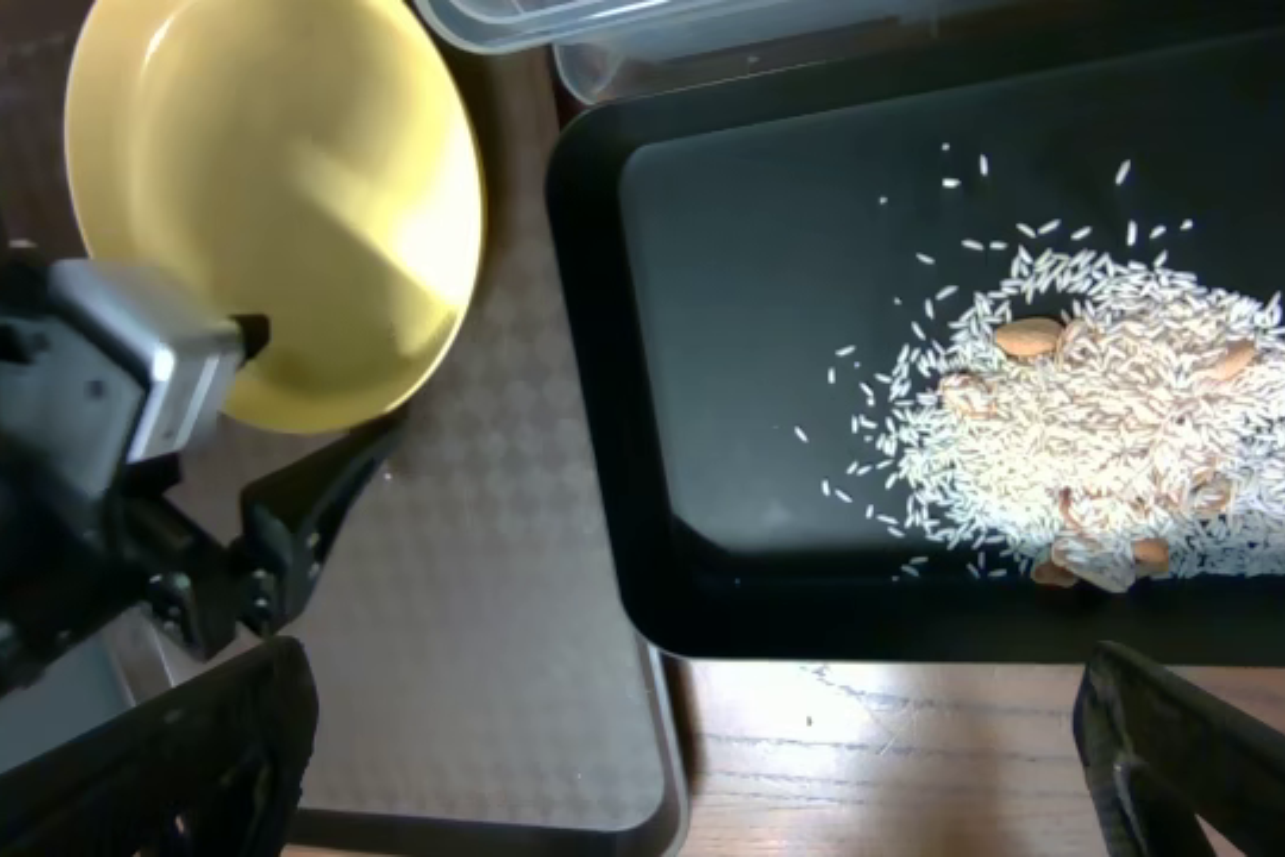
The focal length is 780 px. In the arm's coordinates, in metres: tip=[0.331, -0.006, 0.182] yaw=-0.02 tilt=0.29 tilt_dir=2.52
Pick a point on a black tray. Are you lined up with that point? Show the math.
Black tray: pixel (731, 246)
Spot straight below the gripper: (819, 387)
Gap right in the image ≈ -0.033 m
Gap up in the image ≈ 0.048 m
Image right, in the arm's axes = (cos(yaw), sin(yaw)) = (cos(-0.02), sin(-0.02)) = (1.000, -0.020)
Image up, in the arm's axes = (-sin(yaw), cos(yaw)) = (0.020, 1.000)
Move = gap right × image right + gap up × image up = -0.033 × (1.000, -0.020) + 0.048 × (0.020, 1.000) = (-0.032, 0.049) m
Goal = tip + move = (0.331, -0.006) + (-0.032, 0.049) = (0.299, 0.043) m
Distance to move = √((-0.032)² + 0.049²) = 0.059 m
Lined up (within 0.02 m)? 0.059 ≥ 0.02, so no
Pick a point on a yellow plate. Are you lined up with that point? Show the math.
Yellow plate: pixel (272, 144)
Spot straight below the gripper: (819, 387)
Gap right in the image ≈ -0.217 m
Gap up in the image ≈ 0.085 m
Image right, in the arm's axes = (cos(yaw), sin(yaw)) = (cos(-0.02), sin(-0.02)) = (1.000, -0.020)
Image up, in the arm's axes = (-sin(yaw), cos(yaw)) = (0.020, 1.000)
Move = gap right × image right + gap up × image up = -0.217 × (1.000, -0.020) + 0.085 × (0.020, 1.000) = (-0.215, 0.089) m
Goal = tip + move = (0.331, -0.006) + (-0.215, 0.089) = (0.116, 0.083) m
Distance to move = √((-0.215)² + 0.089²) = 0.233 m
Lined up (within 0.02 m)? 0.233 ≥ 0.02, so no
